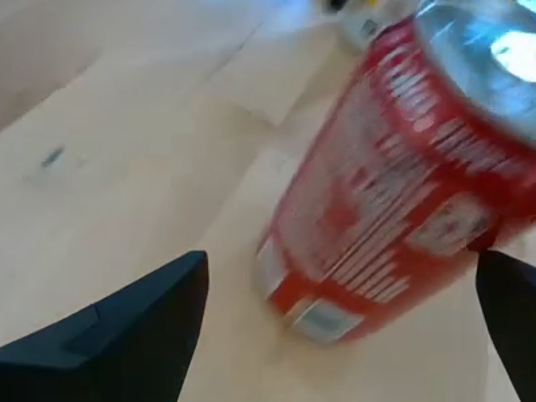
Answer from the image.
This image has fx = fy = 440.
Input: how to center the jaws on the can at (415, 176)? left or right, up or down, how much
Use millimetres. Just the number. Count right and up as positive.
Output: 16, 25
